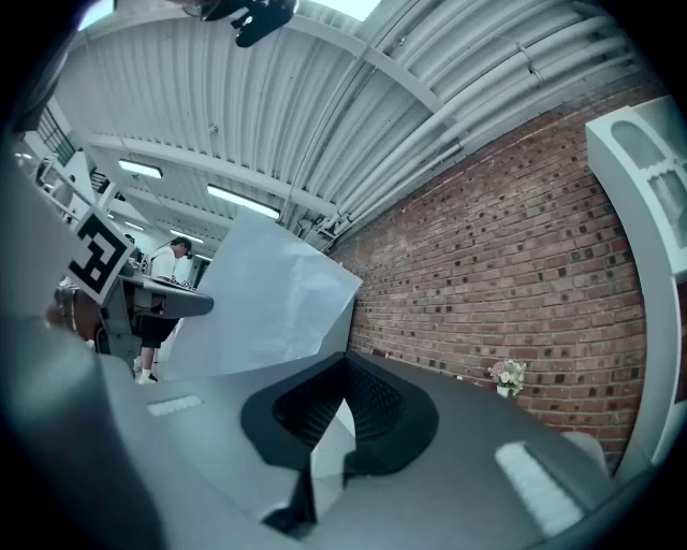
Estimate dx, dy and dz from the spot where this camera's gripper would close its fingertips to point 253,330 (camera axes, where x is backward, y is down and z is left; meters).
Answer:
(-0.095, 0.028, 0.119)

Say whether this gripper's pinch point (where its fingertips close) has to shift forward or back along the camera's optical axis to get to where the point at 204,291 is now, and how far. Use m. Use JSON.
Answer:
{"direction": "forward", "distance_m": 0.074}

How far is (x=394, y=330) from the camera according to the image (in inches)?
48.24

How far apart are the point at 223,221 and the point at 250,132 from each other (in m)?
2.425

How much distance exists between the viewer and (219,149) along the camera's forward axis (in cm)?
161.1

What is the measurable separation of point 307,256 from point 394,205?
5.759ft

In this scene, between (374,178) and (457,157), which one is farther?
(374,178)

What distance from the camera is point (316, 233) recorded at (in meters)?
2.795

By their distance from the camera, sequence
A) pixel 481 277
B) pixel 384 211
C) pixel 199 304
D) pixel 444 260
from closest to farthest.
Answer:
pixel 199 304, pixel 481 277, pixel 444 260, pixel 384 211

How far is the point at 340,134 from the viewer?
1.374 metres

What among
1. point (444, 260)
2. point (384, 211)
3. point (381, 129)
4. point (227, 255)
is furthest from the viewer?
point (384, 211)

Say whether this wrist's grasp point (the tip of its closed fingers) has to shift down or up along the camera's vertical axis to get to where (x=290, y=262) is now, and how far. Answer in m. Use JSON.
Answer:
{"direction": "up", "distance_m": 0.067}

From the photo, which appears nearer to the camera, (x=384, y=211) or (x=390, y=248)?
(x=390, y=248)

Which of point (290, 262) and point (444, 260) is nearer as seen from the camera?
point (290, 262)

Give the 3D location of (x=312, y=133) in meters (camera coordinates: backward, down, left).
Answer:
(-1.297, -1.366, 0.309)

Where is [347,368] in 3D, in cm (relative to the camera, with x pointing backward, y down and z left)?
(-9.8, 6.4, -0.2)

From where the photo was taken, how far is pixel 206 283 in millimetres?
183

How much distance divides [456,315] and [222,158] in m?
3.224

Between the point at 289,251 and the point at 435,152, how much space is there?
4.755 feet

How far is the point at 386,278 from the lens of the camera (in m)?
1.497

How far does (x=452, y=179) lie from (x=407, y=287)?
95.4 cm

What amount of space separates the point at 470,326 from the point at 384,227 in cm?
132.8

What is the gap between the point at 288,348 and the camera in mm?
220

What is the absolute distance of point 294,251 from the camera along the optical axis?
9.17 inches

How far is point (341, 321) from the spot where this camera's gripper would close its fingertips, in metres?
1.634

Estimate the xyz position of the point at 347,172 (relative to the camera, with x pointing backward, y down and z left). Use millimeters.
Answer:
(-1821, -1236, -37)

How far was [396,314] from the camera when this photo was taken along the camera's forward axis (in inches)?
49.60
